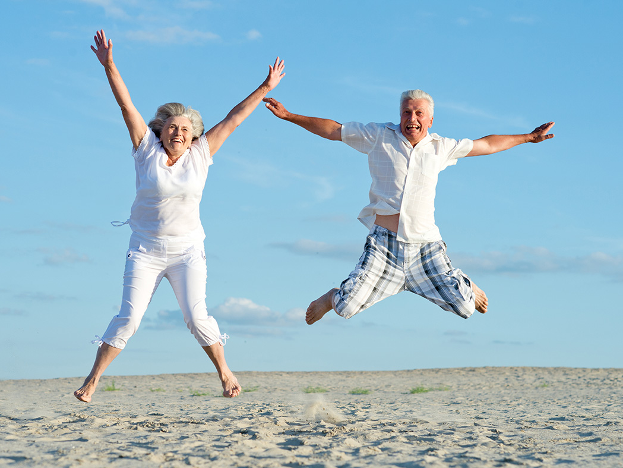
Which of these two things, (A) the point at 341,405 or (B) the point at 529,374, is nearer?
(A) the point at 341,405

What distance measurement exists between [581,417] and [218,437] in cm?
614

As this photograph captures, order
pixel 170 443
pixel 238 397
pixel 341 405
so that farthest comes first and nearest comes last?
pixel 238 397, pixel 341 405, pixel 170 443

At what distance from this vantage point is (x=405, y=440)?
6379 mm

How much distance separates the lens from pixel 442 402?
13.5 metres

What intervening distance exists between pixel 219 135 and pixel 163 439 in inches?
117

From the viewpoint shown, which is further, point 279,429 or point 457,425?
point 457,425

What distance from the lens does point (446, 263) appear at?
6.97 meters

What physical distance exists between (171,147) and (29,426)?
3457 mm

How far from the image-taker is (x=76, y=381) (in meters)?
22.5

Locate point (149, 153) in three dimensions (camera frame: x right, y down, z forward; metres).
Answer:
(-1.55, -0.77, 6.13)

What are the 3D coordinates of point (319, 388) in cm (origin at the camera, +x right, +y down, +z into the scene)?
(24, 454, 1894)

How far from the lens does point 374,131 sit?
22.8 feet

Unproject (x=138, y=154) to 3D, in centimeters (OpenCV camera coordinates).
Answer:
(-167, -76, 618)

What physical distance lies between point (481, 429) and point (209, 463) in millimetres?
3690

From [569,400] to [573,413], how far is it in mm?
3733

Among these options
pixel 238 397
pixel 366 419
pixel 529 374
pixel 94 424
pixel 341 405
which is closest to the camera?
pixel 94 424

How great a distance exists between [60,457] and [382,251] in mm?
3637

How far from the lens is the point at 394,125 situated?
7.05m

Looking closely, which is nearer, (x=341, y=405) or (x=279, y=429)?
(x=279, y=429)

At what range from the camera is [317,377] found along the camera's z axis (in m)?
24.0

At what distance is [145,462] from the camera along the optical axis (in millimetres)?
5198

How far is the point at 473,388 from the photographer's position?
18533 millimetres
